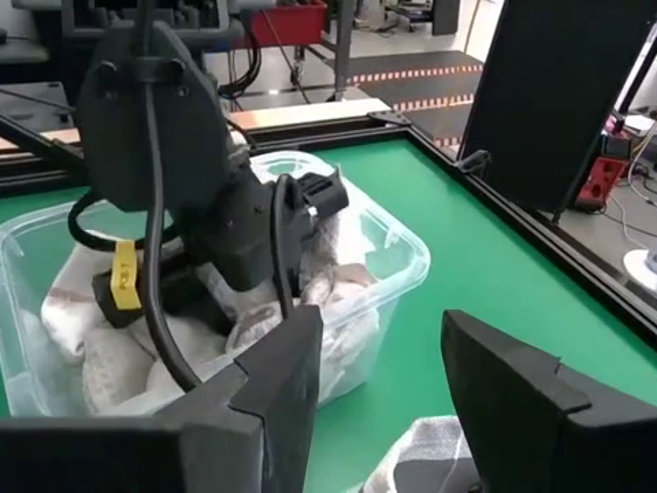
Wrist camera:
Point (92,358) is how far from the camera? 255 mm
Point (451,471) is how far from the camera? 192 mm
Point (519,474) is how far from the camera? 69 mm
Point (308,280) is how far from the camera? 305 mm
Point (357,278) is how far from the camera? 300 mm
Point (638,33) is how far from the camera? 1537 mm
